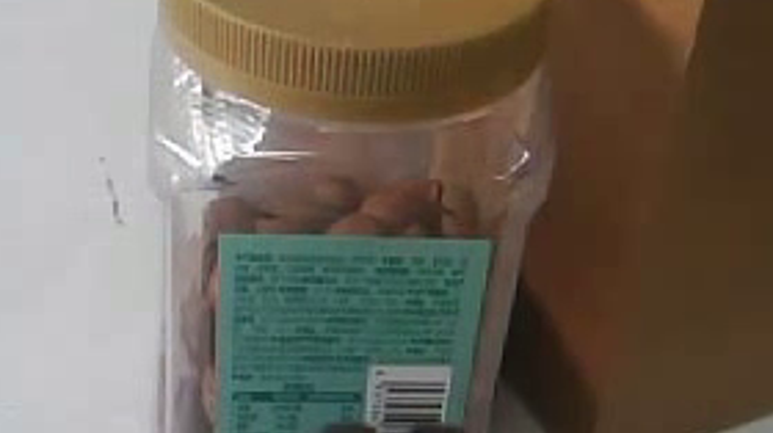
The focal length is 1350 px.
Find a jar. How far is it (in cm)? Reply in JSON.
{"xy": [349, 119], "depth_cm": 27.0}
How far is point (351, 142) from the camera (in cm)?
27.7
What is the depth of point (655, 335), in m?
0.357
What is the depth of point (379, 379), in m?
0.314
